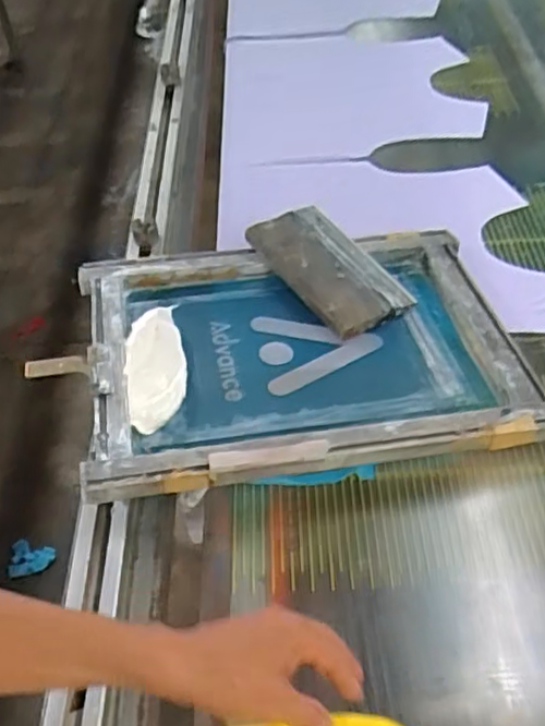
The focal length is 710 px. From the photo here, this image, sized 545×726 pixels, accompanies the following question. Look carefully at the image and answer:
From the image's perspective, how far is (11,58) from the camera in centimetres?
263.5

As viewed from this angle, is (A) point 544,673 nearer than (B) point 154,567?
Yes

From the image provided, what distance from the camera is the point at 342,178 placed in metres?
1.210

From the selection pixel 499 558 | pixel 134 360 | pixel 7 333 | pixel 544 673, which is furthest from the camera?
pixel 7 333

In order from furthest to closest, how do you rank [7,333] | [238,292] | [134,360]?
[7,333]
[238,292]
[134,360]

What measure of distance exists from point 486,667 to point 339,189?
33.53 inches

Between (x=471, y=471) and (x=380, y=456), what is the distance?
0.112 meters

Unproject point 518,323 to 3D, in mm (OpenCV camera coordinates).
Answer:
(309, -48, 899)

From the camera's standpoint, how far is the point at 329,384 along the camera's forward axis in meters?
0.824

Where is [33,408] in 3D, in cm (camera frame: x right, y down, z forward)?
(-60.2, 11.6, 177.2)

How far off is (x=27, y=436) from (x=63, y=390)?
6.00 inches

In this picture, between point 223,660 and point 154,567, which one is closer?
point 223,660

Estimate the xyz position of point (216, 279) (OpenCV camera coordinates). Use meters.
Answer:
(-0.075, -0.109, 0.953)

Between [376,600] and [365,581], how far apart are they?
0.023 m

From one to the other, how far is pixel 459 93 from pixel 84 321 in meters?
1.115

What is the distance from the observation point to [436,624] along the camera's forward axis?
2.131 ft

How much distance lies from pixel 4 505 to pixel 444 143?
1.312 m

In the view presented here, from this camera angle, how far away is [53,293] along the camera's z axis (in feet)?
6.708

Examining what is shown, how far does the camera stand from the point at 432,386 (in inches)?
32.11

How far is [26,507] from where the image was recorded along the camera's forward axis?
1.737 m

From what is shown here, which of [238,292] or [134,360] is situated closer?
[134,360]

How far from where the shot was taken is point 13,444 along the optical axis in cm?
176.7

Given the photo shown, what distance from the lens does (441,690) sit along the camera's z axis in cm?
60.8
